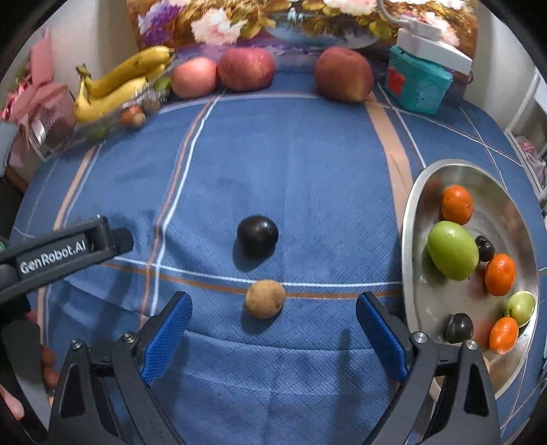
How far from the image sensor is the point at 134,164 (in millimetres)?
198

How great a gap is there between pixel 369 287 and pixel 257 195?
110mm

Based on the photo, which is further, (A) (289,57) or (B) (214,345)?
(A) (289,57)

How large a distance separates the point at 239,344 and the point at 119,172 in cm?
23.5

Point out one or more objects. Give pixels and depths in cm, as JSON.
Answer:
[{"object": "dark plum", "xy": [257, 236], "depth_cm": 13.6}, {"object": "teal box", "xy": [416, 85], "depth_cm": 16.7}, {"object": "steel plate", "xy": [424, 191], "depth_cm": 12.9}, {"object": "brown kiwi", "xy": [266, 299], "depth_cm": 12.1}]

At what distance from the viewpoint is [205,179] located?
0.581ft

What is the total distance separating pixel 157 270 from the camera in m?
0.149

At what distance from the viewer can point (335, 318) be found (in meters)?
0.128

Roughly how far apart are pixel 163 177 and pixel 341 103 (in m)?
0.218

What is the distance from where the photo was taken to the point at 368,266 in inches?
5.42

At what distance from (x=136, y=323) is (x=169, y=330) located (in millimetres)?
88

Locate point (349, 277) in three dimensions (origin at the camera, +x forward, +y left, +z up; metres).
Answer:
(0.137, -0.054, -0.029)

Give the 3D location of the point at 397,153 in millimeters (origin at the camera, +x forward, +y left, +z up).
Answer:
(168, -122, 80)

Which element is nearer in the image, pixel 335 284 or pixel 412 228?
pixel 412 228

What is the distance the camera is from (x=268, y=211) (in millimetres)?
160

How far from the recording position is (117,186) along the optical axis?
0.189 metres

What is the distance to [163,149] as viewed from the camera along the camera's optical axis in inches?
7.89

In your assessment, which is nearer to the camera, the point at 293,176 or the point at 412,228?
the point at 412,228
